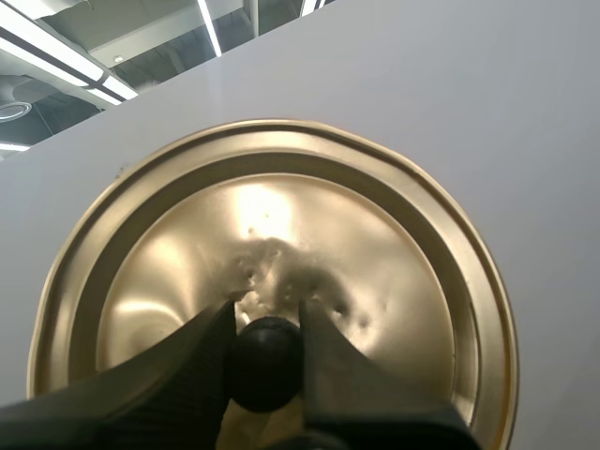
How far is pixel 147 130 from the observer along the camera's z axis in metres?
0.37

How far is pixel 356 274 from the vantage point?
141mm

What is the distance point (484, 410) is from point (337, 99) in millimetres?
305

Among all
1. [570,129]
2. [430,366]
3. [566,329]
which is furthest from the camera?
[570,129]

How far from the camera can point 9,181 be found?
0.38m

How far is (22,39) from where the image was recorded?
2.05 m

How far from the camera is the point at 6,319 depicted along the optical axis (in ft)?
1.23

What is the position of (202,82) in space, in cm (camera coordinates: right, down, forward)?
(-10.7, -14.5, 37.4)

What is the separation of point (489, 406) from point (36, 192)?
1.432ft

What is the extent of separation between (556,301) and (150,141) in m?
0.40

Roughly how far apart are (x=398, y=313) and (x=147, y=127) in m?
0.33

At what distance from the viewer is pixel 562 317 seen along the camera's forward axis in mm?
276

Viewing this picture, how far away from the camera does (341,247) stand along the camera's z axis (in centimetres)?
14.2

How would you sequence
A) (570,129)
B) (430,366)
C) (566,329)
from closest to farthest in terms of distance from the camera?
(430,366)
(566,329)
(570,129)

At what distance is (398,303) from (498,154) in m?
0.26

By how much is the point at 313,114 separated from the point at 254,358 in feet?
0.96

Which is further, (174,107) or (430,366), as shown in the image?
(174,107)

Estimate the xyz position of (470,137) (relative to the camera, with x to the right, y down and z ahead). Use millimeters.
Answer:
(157, -82, 349)

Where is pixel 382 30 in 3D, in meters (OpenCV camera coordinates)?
(0.077, -0.195, 0.366)

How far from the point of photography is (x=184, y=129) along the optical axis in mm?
375

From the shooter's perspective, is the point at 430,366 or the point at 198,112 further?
the point at 198,112

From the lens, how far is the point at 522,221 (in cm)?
30.6

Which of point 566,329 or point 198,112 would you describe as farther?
point 198,112
